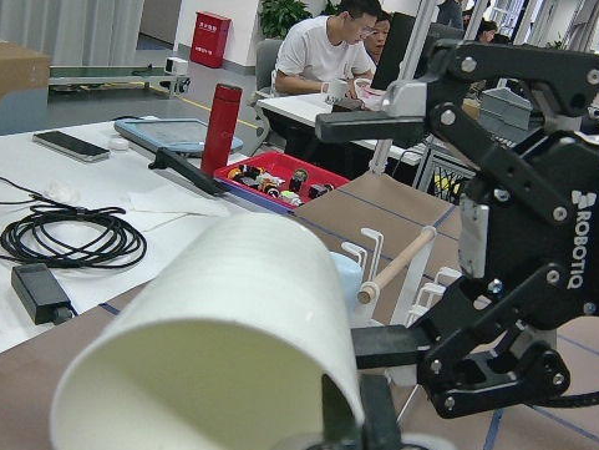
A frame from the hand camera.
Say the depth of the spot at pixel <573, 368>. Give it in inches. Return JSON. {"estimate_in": 34}
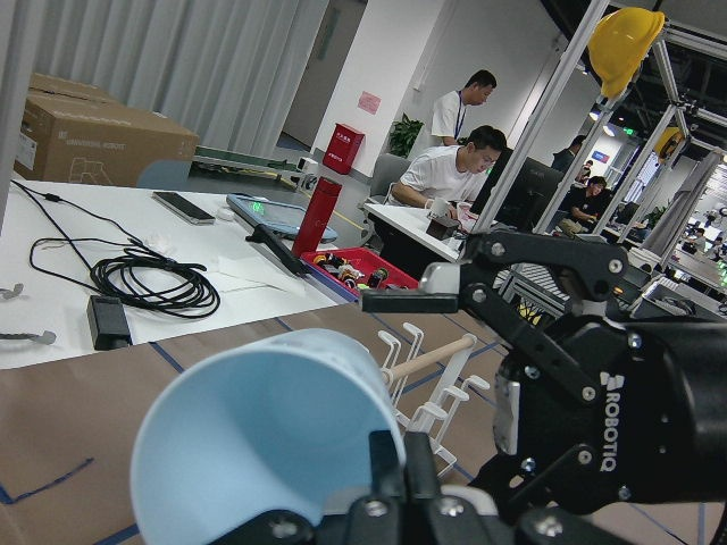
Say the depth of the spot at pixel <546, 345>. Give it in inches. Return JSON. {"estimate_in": 8}
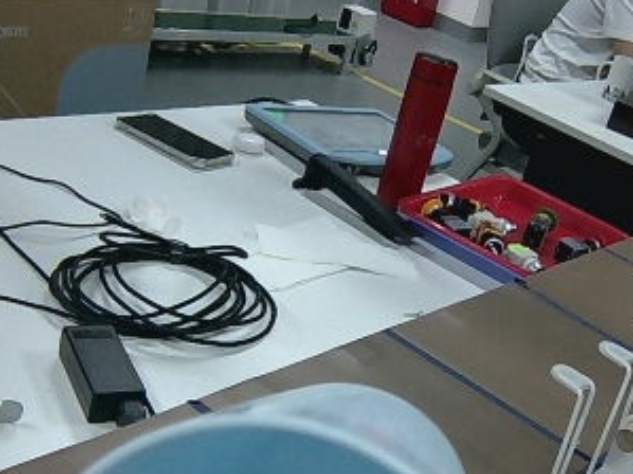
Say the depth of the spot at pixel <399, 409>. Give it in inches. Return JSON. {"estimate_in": 8}
